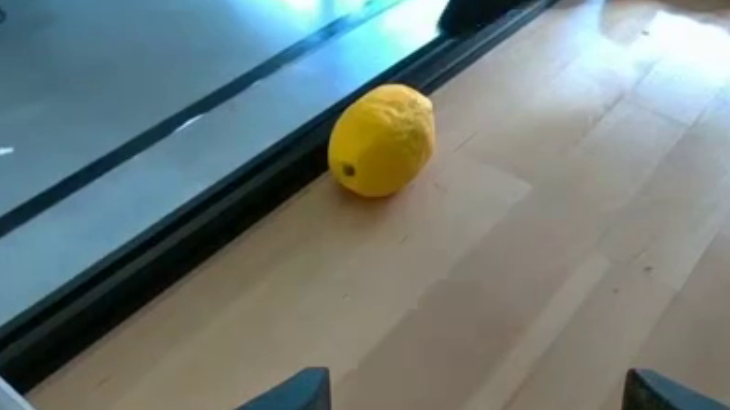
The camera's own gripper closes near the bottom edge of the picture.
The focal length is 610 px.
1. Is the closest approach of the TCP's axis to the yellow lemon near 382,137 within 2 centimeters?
no
